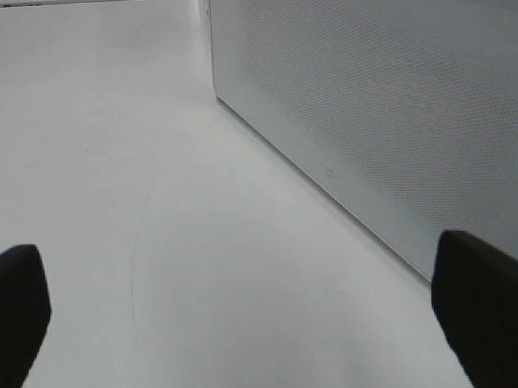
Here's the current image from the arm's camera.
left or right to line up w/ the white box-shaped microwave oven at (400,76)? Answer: right
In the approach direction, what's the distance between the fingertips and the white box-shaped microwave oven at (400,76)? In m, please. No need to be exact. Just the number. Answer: 0.21
